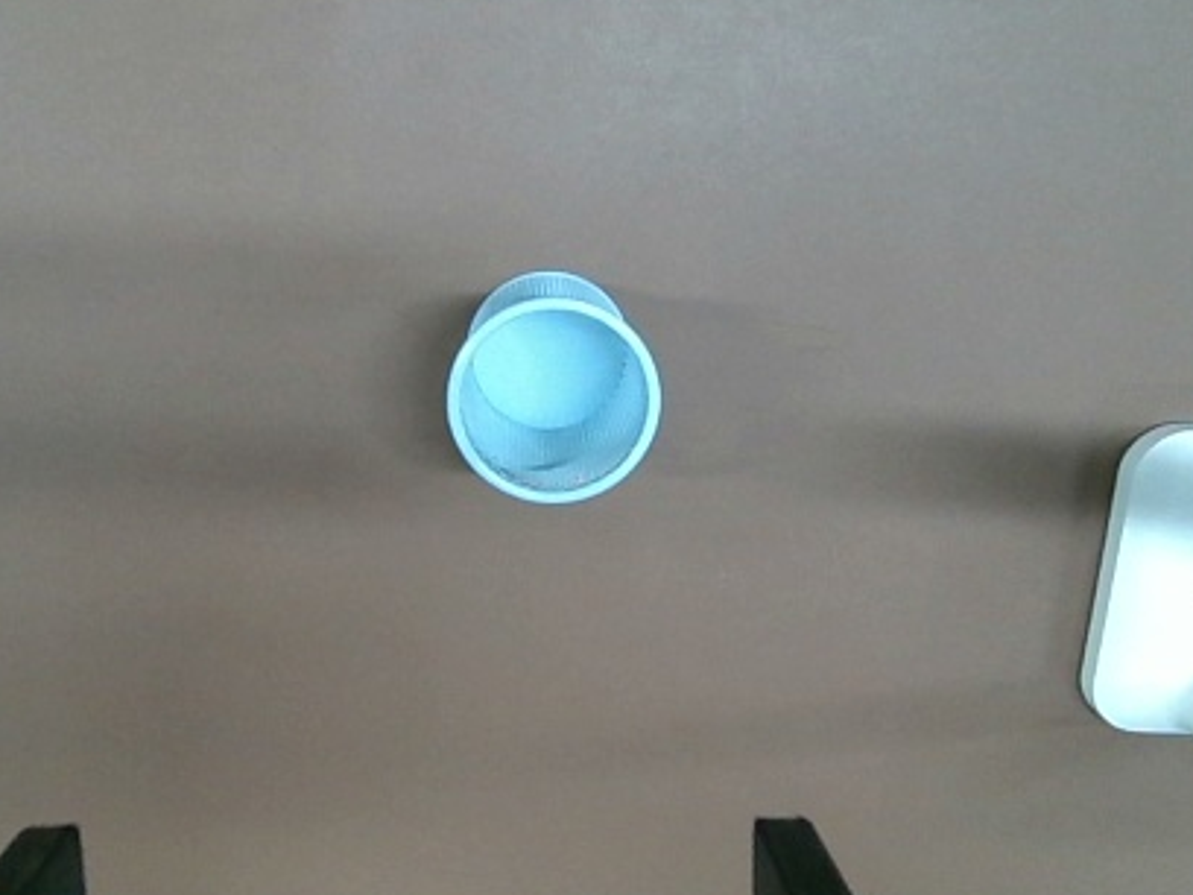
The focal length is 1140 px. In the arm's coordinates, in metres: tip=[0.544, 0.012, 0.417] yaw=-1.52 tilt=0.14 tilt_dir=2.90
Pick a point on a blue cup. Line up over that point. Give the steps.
Blue cup: at (557, 396)
Going straight down, the gripper lands at: (497, 347)
Error right in the picture ≈ 0.030 m
Error up in the picture ≈ -0.025 m
Picture right, in the arm's axes = (cos(yaw), sin(yaw)) = (cos(-1.52), sin(-1.52)) = (0.051, -0.999)
Picture up, in the arm's axes = (-sin(yaw), cos(yaw)) = (0.999, 0.051)
Move = error right × picture right + error up × picture up = 0.030 × (0.051, -0.999) + (-0.025) × (0.999, 0.051) = (-0.023, -0.031) m
Target = tip + move = (0.544, 0.012) + (-0.023, -0.031) = (0.521, -0.019) m
Length of the move = √((-0.023)² + (-0.031)²) = 0.039 m
Already lined up (within 0.02 m)? 0.039 ≥ 0.02, so no
